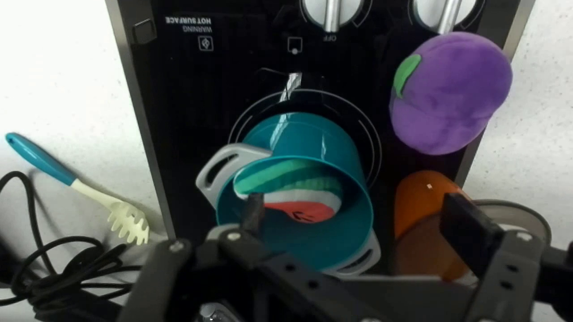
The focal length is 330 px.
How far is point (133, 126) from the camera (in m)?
0.304
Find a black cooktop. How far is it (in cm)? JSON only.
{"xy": [215, 52], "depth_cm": 25.6}
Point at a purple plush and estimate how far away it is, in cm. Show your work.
Location: (450, 92)
Edges: (404, 60), (487, 121)
Size in pixels = sqrt((487 - 404)**2 + (121 - 60)**2) = 103 px
True size ~ 6.4 cm
Depth = focal length * true size / size in pixels = 330 * 6.4 / 103 = 20.5 cm
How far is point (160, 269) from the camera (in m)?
0.097
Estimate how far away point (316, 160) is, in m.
0.208
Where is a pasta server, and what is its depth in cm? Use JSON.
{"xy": [128, 219], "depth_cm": 35.6}
